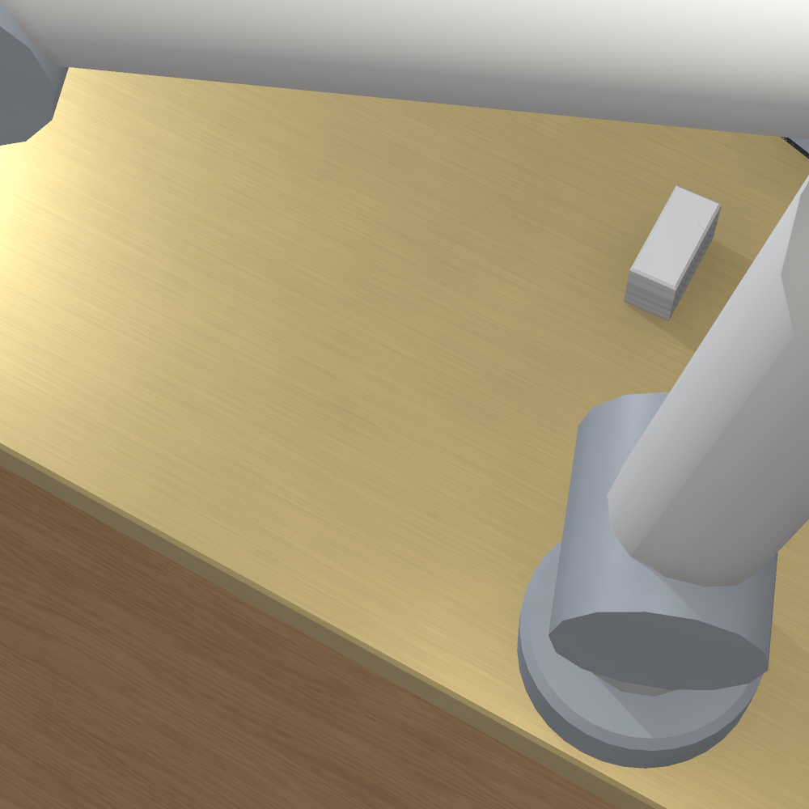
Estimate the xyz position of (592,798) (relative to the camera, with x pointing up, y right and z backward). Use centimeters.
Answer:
(-33.0, 15.8, -149.6)

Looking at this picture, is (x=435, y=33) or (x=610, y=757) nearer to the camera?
(x=435, y=33)

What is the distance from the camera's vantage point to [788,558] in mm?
803

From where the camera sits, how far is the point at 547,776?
150.5 cm

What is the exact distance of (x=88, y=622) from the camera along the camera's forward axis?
1574 mm

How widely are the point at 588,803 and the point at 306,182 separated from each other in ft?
2.531

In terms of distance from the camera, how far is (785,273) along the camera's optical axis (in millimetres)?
472

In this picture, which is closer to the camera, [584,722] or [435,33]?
[435,33]

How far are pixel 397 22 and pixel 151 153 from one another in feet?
1.586

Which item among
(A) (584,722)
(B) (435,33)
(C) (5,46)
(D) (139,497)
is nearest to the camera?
(B) (435,33)

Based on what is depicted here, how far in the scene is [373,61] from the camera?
0.456 m

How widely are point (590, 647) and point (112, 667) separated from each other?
961 mm

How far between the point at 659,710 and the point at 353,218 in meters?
0.296

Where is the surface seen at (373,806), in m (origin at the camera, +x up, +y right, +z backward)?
(-0.336, -0.026, -1.496)

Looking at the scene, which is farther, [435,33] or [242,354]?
[242,354]

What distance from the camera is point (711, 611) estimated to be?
621 millimetres

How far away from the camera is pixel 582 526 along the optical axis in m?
0.654

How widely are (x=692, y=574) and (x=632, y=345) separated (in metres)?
0.252

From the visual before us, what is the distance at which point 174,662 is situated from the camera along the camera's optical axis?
5.106ft

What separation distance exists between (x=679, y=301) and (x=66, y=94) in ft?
1.093

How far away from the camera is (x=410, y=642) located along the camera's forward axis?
0.788m

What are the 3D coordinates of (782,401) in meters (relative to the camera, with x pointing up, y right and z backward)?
(0.001, 0.106, -0.503)

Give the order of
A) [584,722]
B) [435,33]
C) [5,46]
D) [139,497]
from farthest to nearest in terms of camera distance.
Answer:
[139,497]
[584,722]
[5,46]
[435,33]
